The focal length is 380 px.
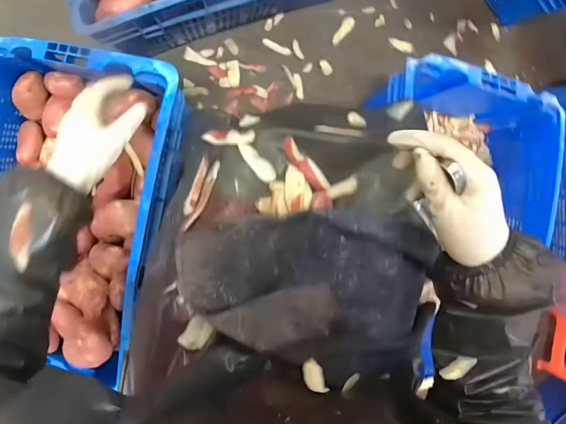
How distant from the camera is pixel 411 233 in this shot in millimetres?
409

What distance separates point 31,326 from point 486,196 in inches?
16.56

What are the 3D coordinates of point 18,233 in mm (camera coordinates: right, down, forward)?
(-231, 22, 275)

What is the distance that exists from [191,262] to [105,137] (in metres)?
0.166

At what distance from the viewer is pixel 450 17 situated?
85.5 centimetres

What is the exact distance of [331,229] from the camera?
438mm

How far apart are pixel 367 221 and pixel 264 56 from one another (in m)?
0.559

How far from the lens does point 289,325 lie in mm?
428

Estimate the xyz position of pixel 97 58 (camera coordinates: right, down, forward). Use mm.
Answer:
(-281, -237, 498)

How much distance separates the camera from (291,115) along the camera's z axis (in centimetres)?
46.9

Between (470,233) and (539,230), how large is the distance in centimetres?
54.4

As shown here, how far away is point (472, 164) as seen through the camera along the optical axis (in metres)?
0.267

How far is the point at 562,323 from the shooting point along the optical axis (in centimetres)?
90.5

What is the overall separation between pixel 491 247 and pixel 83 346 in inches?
23.14

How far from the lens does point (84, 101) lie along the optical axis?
1.142ft

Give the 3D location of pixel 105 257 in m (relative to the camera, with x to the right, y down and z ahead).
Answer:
(-0.333, 0.091, 0.659)

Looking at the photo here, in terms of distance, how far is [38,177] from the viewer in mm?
296
